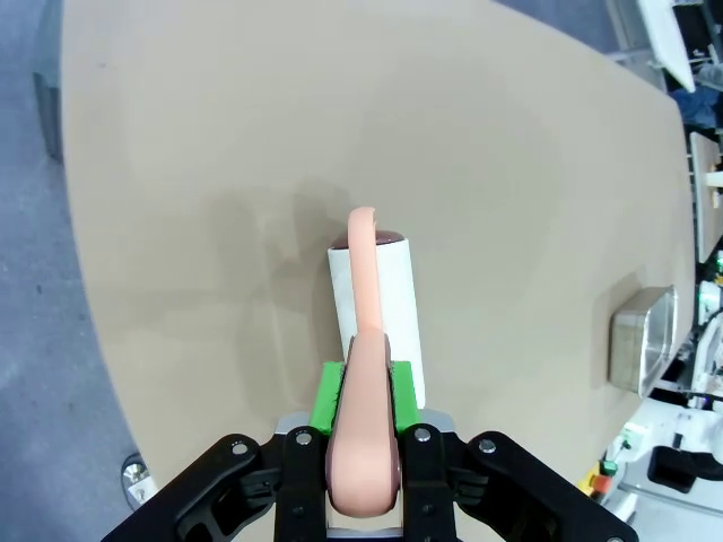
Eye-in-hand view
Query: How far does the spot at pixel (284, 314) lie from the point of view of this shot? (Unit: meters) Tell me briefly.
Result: 0.231 m or so.
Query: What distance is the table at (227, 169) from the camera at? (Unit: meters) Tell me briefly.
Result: 0.207 m or so.
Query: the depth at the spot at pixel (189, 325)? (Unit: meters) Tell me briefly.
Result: Roughly 0.201 m from the viewpoint.
